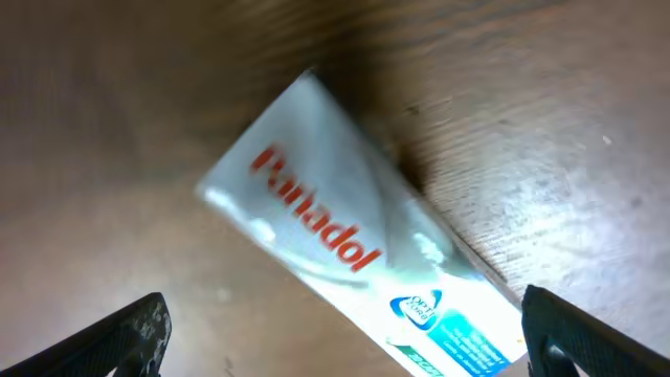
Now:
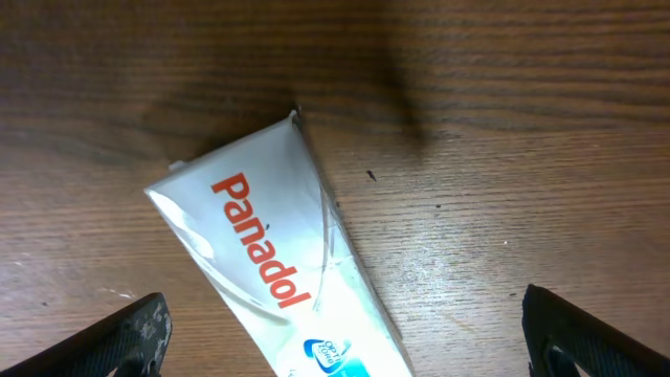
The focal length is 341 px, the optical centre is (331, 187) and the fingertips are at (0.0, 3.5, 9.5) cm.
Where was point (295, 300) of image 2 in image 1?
[366, 260]
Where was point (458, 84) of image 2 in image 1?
out of view
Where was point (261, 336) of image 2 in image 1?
[344, 305]
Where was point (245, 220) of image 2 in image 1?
[292, 190]
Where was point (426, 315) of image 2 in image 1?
[528, 250]
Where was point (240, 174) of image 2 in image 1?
[272, 144]
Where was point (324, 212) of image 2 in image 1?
[369, 160]
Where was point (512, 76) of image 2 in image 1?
out of view
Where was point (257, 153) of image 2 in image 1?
[282, 117]
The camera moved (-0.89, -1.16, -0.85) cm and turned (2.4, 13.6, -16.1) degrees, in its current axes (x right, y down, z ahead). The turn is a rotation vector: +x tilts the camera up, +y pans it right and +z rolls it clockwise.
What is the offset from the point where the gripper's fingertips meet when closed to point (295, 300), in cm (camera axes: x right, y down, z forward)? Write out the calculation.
Same point in image 1: (366, 260)
Lens distortion: small
Corrected for the turn = (366, 260) rotated by (-2.4, -13.6, 16.1) degrees = (261, 271)
Disparity in x = 261 - 295 = -34 px
Pixels from centre = 261 - 331 = -70 px
Depth = (focal length * move right - pixels from centre * move ahead) / disparity = (341 * (-0.89) - (-70) * (-0.85)) / (-34) = (-303.49 - 59.5) / (-34) = -362.99 / (-34) = 10.7 cm
Right of the camera = (x - centre x) * depth / focal length = (295 - 331) * 10.7 / 341 = -1.1 cm
Down from the camera = (y - centre y) * depth / focal length = (300 - 187) * 10.7 / 341 = 3.5 cm
Offset = (right, down, depth) - fingertips = (-1.1, 3.5, 10.7) - (0.0, 3.5, 9.5) = (-1.1, 0.0, 1.2) cm
If I closed now, would that point be between the fingertips? maybe
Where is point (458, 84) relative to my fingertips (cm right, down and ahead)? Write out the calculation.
Same point in image 1: out of view, so can't triangulate
Depth by eye ~ 12.1 cm
Right of the camera = (x - centre x) * depth / focal length = (458 - 331) * 12.1 / 341 = 4.5 cm
Down from the camera = (y - centre y) * depth / focal length = (84 - 187) * 12.1 / 341 = -3.7 cm
Offset = (right, down, depth) - fingertips = (4.5, -3.7, 12.1) - (0.0, 3.5, 9.5) = (4.5, -7.2, 2.6) cm
If I closed now, would that point be between the fingertips? no
